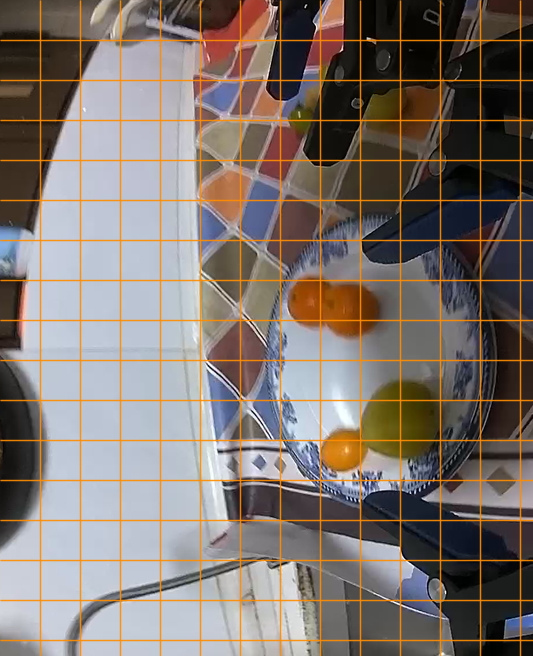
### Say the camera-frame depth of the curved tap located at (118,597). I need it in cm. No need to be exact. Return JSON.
{"result_cm": 19}

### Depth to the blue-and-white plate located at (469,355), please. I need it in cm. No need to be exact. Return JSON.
{"result_cm": 18}

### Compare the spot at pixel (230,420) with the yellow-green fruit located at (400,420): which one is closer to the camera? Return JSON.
{"result": "yellow-green fruit located at (400,420)"}

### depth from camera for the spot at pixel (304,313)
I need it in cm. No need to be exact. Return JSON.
{"result_cm": 27}

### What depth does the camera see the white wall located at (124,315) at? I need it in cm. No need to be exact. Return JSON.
{"result_cm": 37}

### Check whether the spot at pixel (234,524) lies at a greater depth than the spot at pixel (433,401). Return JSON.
{"result": true}

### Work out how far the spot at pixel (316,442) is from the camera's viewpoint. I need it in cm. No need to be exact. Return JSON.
{"result_cm": 28}

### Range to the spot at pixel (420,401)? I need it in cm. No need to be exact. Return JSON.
{"result_cm": 18}

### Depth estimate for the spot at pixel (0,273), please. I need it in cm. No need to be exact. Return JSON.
{"result_cm": 32}

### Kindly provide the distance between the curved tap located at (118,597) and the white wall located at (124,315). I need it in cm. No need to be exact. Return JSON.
{"result_cm": 28}

